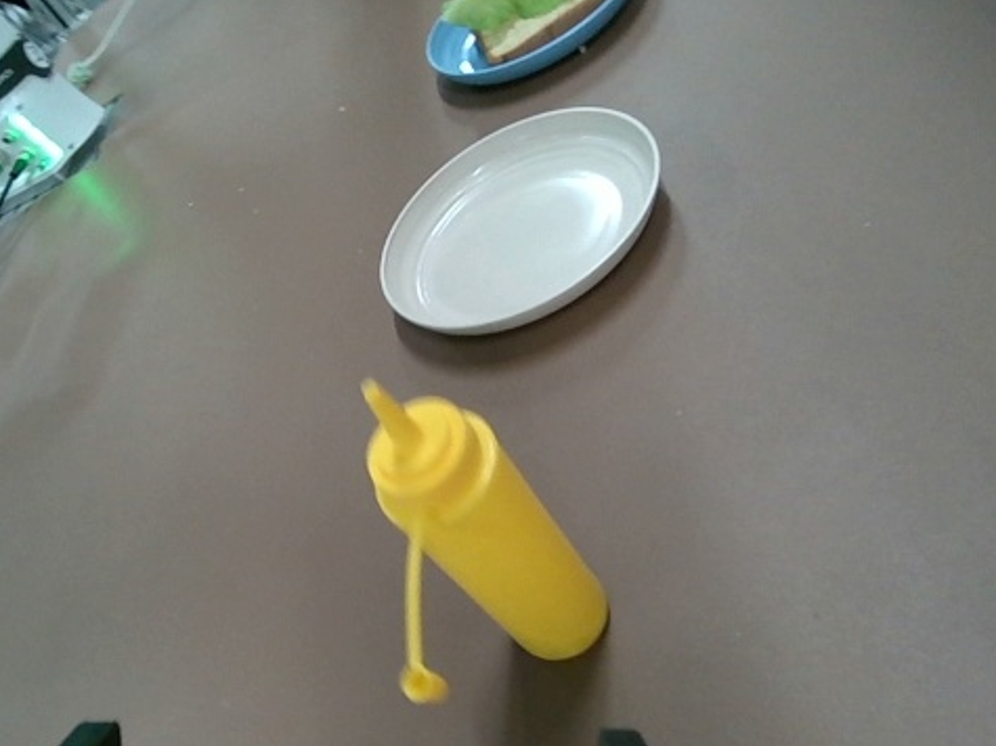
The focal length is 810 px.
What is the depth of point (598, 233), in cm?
50.7
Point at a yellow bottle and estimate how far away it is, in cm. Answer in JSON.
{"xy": [449, 487], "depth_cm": 26.6}
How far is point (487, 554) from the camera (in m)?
0.29
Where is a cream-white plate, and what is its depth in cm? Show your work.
Position in the image: (525, 221)
Opposite edges: (385, 290), (657, 155)
Apparent span = sqrt((657 - 385)^2 + (290 - 155)^2) = 304 px
Physical span ≈ 19.5 cm
Distance = focal length * physical span / apparent span = 810 * 19.5 / 304 = 52.0 cm
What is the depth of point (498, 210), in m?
0.57
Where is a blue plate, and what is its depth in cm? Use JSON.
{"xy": [453, 53], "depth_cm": 71.2}
